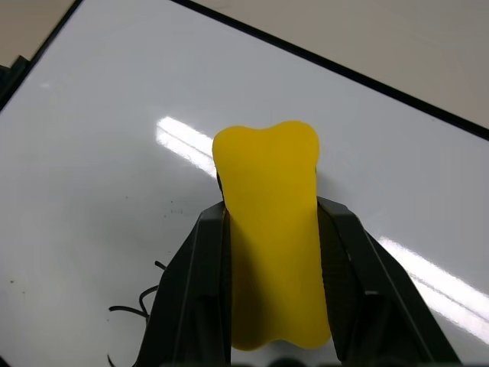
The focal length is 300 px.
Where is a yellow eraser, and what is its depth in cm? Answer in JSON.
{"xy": [265, 166], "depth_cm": 9.4}
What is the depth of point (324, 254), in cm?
8.4
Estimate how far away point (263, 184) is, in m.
0.09
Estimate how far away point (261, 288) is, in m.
0.09
